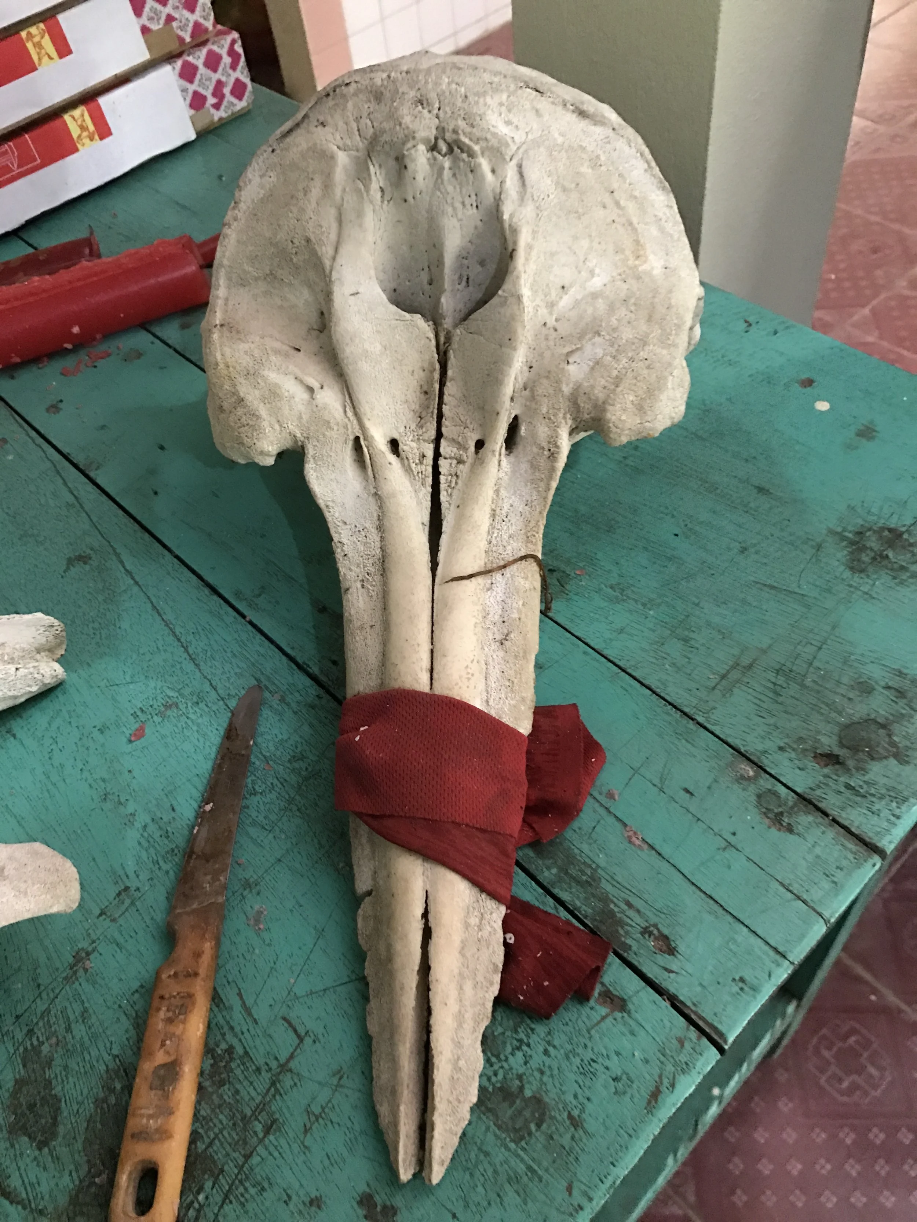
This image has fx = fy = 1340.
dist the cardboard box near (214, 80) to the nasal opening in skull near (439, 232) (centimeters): 48
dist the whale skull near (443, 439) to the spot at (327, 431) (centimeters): 5
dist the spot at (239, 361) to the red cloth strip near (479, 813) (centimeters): 23
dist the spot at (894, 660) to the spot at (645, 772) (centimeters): 12
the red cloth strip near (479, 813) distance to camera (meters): 0.51
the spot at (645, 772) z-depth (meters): 0.57
